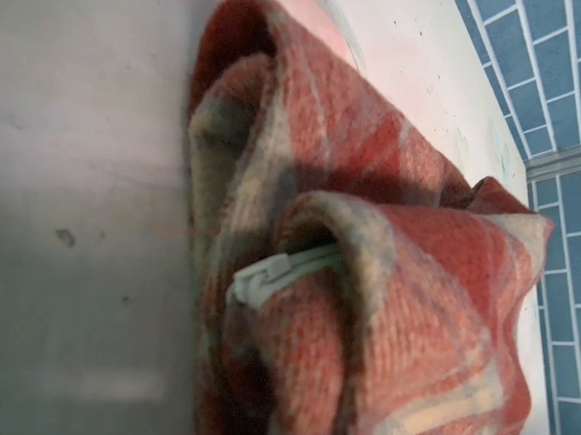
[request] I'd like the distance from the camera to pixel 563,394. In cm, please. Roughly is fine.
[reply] 48 centimeters
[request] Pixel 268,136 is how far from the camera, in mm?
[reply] 72 millimeters
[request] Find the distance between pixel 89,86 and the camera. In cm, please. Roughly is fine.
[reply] 8 centimeters
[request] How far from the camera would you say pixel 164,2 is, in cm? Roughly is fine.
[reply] 10 centimeters
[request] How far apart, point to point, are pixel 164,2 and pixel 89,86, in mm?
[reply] 32 millimeters
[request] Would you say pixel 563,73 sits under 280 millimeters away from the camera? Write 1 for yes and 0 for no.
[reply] 0
